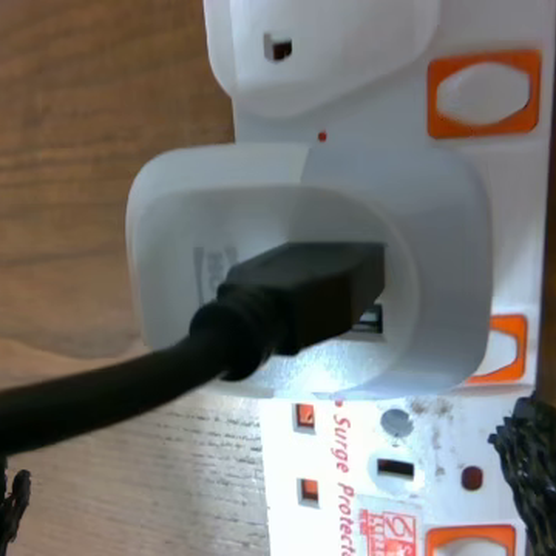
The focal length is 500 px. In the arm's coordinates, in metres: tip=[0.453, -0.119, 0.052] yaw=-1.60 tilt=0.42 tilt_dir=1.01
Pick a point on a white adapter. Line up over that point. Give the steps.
White adapter: pixel (227, 200)
Spot straight below the gripper: (314, 344)
Offset right in the picture ≈ -0.003 m
Offset up in the picture ≈ 0.048 m
Picture right, in the arm's axes = (cos(yaw), sin(yaw)) = (cos(-1.60), sin(-1.60)) = (-0.029, -1.000)
Picture up, in the arm's axes = (-sin(yaw), cos(yaw)) = (1.000, -0.029)
Move = offset right × picture right + offset up × picture up = -0.003 × (-0.029, -1.000) + 0.048 × (1.000, -0.029) = (0.048, 0.002) m
New position = tip + move = (0.453, -0.119) + (0.048, 0.002) = (0.501, -0.117) m
Distance to move = √(0.048² + 0.002²) = 0.048 m
Lined up to begin with (within 0.02 m)? 0.048 ≥ 0.02, so no
